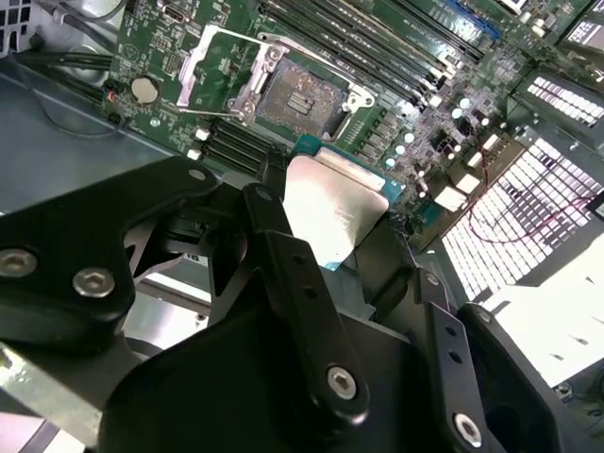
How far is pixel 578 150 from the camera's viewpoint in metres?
0.240

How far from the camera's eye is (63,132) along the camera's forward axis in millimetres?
276

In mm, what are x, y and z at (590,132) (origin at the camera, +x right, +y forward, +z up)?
(174, 222, 55)

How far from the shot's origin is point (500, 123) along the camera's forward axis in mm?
307

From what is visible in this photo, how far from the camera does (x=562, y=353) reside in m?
0.519

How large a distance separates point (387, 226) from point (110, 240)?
101mm

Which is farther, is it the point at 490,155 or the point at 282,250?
the point at 490,155

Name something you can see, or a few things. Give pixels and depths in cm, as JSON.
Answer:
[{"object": "cpu", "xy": [339, 202], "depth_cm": 14.6}]

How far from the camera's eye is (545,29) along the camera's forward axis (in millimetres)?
214

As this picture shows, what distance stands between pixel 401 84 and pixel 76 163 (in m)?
0.247

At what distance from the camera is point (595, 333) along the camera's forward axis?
0.493 metres

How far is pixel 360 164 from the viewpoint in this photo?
0.140 meters

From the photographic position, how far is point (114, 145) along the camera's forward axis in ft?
0.971

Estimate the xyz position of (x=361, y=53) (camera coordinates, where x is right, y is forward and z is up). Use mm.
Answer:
(46, 279, 128)

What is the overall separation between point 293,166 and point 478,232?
0.215 metres

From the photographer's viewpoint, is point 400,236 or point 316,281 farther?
point 400,236

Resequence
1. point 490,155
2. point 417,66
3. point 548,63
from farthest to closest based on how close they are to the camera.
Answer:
point 490,155 > point 417,66 > point 548,63

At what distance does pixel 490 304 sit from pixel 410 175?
0.138 m
